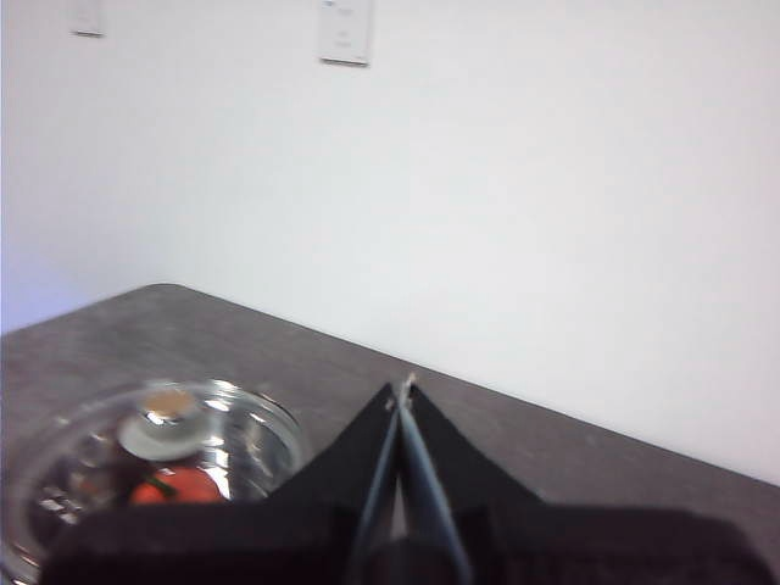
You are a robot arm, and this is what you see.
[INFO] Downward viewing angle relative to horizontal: 22 deg
